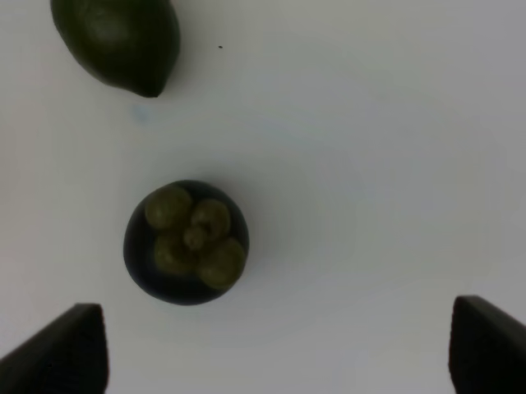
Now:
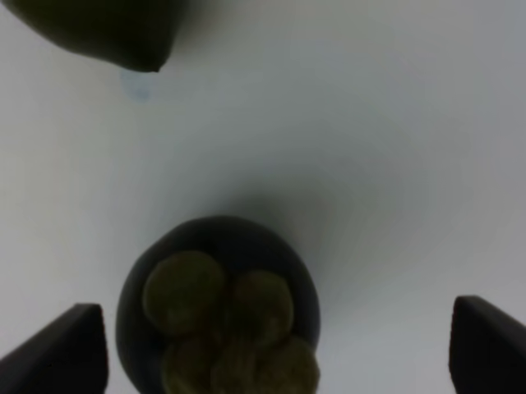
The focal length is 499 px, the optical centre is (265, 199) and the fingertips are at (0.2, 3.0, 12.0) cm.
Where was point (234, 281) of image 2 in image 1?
[197, 203]
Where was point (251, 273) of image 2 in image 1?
[207, 199]
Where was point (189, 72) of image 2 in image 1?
[176, 103]
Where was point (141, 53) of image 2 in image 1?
[146, 86]
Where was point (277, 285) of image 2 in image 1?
[221, 205]
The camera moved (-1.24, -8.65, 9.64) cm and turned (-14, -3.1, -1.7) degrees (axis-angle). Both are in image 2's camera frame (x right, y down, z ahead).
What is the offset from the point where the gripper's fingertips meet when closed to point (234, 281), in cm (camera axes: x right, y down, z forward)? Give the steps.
Match in image 1: (197, 203)
Lens distortion: small
Without the rotation = (197, 203) rotated by (14, 3.1, 1.7) degrees = (225, 77)
Shift in y = 77 - 281 = -204 px
Pixels from centre = 77 - 199 = -122 px
Depth = (focal length × move down - pixels from centre × move ahead) / shift = (499 × (-8.65) - (-122) × 9.64) / (-204) = (-4316.35 - (-1176.08)) / (-204) = -3140.27 / (-204) = 15.4 cm
Right of the camera = (x - centre x) × depth / focal length = (234 - 265) × 15.4 / 499 = -1.0 cm
Down from the camera = (y - centre y) × depth / focal length = (281 - 199) × 15.4 / 499 = 2.5 cm
From the fingertips = (right, down, depth) - fingertips = (-1.0, 2.5, 15.4) - (0.2, 3.0, 12.0) = (-1.2, -0.5, 3.4) cm
Between the fingers? no
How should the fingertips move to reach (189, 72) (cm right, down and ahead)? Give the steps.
Match in image 1: (176, 103)
Lens distortion: small
Without the rotation = (176, 103) rotated by (14, 3.1, 1.7) degrees = (203, -34)
Shift in y = -34 - 72 = -106 px
Pixels from centre = -34 - 199 = -233 px
Depth = (focal length × move down - pixels from centre × move ahead) / shift = (499 × (-8.65) - (-233) × 9.64) / (-106) = (-4316.35 - (-2246.12)) / (-106) = -2070.23 / (-106) = 19.5 cm
Right of the camera = (x - centre x) × depth / focal length = (189 - 265) × 19.5 / 499 = -3.0 cm
Down from the camera = (y - centre y) × depth / focal length = (72 - 199) × 19.5 / 499 = -5.0 cm
From the fingertips = (right, down, depth) - fingertips = (-3.0, -5.0, 19.5) - (0.2, 3.0, 12.0) = (-3.2, -8.0, 7.5) cm
Between the fingers? no
